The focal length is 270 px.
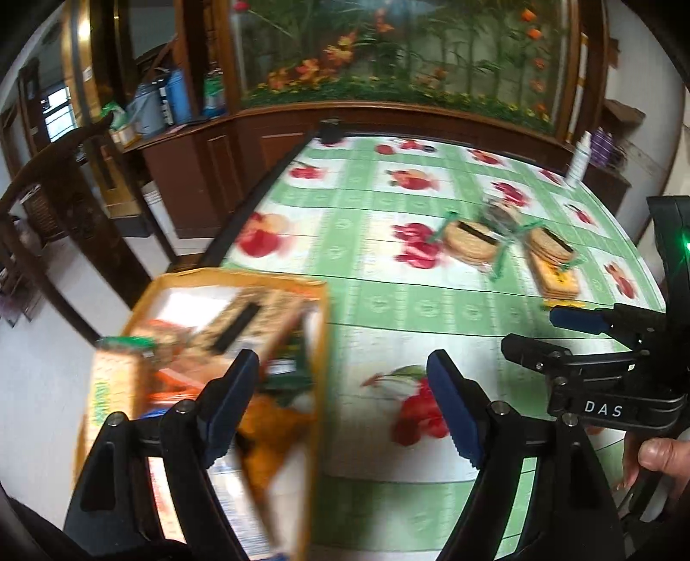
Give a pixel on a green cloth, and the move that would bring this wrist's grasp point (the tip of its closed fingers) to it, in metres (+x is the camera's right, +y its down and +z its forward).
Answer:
[388,302], offset (0.047, -0.017, 0.130)

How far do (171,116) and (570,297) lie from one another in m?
1.860

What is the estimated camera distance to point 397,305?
0.258 m

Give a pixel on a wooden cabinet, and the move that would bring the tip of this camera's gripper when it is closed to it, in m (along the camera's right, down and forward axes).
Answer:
(259, 143), offset (-0.437, -0.785, 1.086)

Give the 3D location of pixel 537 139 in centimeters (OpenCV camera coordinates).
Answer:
(103.3, -76.7, 95.2)

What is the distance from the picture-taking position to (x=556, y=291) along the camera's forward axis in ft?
0.785

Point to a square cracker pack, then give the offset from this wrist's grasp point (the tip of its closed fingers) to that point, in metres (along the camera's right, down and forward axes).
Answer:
(556,276), offset (0.265, -0.045, 0.118)

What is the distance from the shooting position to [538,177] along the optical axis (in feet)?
1.616

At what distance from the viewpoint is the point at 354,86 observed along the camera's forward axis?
102.5 cm

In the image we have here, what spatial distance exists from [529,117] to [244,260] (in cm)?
153.6

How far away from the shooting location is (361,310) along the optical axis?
0.834 feet

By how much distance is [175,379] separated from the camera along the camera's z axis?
0.447ft

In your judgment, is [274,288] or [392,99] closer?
[274,288]

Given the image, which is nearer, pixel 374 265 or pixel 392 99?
pixel 374 265

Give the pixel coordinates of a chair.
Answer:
(64, 203)

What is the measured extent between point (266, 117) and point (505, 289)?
1318 mm

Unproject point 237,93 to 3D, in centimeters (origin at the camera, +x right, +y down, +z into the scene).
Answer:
(-54.0, -99.0, 103.7)

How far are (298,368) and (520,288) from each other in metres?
0.263

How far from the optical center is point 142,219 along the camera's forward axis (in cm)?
151.2

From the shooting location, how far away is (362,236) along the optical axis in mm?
329

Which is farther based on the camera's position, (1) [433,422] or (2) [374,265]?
(2) [374,265]

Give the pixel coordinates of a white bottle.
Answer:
(580, 158)

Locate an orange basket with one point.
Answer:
(321, 345)
